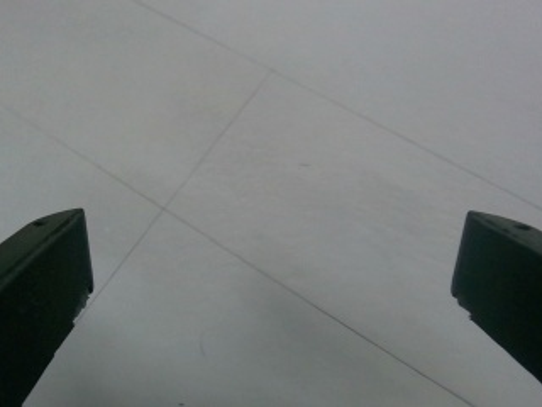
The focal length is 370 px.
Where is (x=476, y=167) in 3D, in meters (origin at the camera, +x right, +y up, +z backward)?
(0.096, 0.017, -0.182)

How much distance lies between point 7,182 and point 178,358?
110 millimetres

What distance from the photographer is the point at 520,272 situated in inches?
3.00

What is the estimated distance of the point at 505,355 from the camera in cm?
15.1

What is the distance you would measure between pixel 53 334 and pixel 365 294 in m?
0.117

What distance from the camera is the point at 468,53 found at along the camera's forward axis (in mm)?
207

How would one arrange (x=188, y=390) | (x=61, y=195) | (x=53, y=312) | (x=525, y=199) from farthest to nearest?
(x=525, y=199) > (x=61, y=195) > (x=188, y=390) > (x=53, y=312)

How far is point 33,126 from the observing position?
16.6 centimetres

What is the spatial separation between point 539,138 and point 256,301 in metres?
0.159

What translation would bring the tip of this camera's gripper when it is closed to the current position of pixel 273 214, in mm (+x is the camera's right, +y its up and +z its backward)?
(3, 2, -50)

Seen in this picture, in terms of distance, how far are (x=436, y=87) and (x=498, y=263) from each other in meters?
0.141

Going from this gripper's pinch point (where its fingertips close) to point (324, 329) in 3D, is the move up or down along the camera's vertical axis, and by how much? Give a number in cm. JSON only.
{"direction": "down", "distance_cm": 4.3}

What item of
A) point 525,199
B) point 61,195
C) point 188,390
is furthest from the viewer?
point 525,199

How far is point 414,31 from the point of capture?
210mm

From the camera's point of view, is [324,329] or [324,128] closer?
[324,329]

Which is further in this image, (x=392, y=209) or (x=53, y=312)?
(x=392, y=209)

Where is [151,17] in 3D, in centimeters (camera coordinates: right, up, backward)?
(-6.6, 10.3, -19.8)

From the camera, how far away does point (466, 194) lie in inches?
6.91

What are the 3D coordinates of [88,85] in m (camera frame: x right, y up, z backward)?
(-0.092, 0.060, -0.178)

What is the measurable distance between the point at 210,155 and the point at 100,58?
3.24 inches

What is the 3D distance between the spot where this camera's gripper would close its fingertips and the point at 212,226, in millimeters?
51

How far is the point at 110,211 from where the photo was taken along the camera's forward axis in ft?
0.511

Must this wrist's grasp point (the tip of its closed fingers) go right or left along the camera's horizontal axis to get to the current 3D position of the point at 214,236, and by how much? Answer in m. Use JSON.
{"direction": "left", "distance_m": 0.023}

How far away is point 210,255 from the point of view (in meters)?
0.153

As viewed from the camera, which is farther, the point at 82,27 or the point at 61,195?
the point at 82,27

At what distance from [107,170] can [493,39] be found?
216mm

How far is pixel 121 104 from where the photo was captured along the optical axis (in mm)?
176
